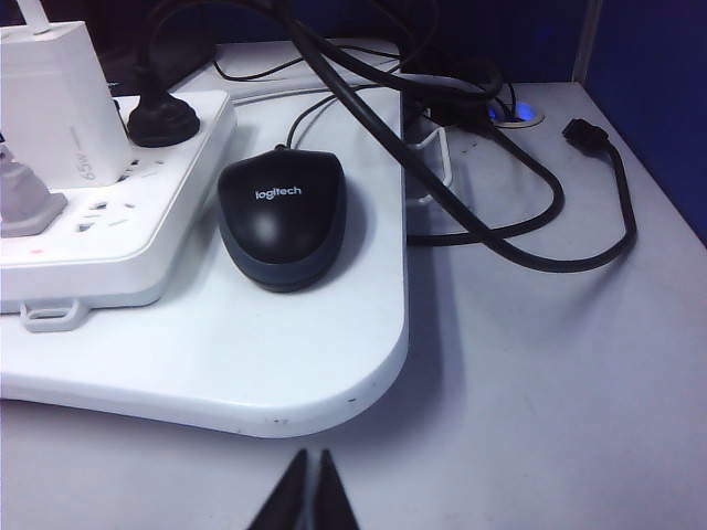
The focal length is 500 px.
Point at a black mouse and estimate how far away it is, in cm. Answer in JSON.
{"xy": [281, 215], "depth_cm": 21.1}
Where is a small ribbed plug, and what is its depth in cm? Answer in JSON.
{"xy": [24, 199], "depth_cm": 20.8}
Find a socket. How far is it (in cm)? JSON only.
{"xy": [166, 239], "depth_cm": 21.6}
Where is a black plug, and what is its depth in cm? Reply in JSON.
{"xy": [164, 118], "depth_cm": 26.9}
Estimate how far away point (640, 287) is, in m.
0.300
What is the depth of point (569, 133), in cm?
44.3
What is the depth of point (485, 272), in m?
0.315
